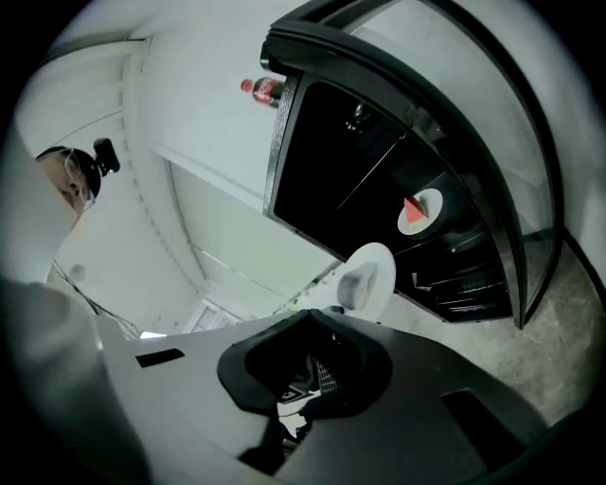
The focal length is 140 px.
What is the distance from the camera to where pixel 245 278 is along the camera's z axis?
2.261 m

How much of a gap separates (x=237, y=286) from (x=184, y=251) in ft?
4.178

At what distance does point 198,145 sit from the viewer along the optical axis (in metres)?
0.660

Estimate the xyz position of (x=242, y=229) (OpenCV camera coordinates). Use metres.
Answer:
(-0.688, -0.139, 1.389)

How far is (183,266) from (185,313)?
172.1 centimetres

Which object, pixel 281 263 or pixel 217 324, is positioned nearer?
pixel 281 263

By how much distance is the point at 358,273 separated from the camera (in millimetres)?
221

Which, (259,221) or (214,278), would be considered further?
(214,278)

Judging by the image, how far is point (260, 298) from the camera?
2.777 meters

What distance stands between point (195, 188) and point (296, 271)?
143.1cm

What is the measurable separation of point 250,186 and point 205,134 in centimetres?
42.3

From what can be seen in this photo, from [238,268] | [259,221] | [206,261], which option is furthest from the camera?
[206,261]

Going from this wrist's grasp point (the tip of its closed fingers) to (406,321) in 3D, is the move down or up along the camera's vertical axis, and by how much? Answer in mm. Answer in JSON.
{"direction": "down", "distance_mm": 483}

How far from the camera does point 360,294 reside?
7.82 inches

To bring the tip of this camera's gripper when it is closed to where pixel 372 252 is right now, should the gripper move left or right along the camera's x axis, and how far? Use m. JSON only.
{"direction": "right", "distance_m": 0.110}

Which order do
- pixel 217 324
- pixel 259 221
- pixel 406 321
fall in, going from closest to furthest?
pixel 406 321, pixel 259 221, pixel 217 324

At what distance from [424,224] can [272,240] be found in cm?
123.9

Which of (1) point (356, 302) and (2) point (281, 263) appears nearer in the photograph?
(1) point (356, 302)

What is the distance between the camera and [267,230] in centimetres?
127.9

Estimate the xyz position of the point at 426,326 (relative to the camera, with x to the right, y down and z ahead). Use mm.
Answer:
(708, 504, 646)

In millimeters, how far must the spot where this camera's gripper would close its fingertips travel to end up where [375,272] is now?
141

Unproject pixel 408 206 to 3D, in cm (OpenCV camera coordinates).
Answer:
(24.7, -9.3, 30.9)

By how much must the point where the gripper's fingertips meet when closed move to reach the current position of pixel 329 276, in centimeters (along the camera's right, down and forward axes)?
(21.2, 29.5, 136.8)

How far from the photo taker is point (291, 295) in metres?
2.129

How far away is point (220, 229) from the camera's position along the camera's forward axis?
5.036 ft

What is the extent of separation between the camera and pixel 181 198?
1393mm

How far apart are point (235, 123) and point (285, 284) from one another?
182.7 centimetres
